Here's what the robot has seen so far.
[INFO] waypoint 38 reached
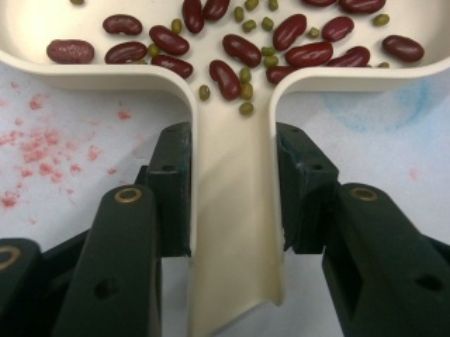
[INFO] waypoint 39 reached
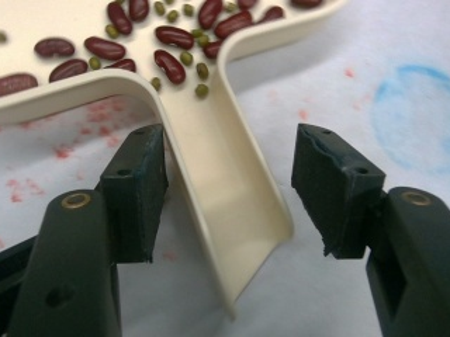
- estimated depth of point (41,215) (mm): 103
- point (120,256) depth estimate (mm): 74
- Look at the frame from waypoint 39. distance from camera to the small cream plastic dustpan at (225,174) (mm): 115
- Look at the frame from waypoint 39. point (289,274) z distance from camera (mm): 110
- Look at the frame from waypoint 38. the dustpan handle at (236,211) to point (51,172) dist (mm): 68
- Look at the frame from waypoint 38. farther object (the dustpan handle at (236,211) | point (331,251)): dustpan handle at (236,211)
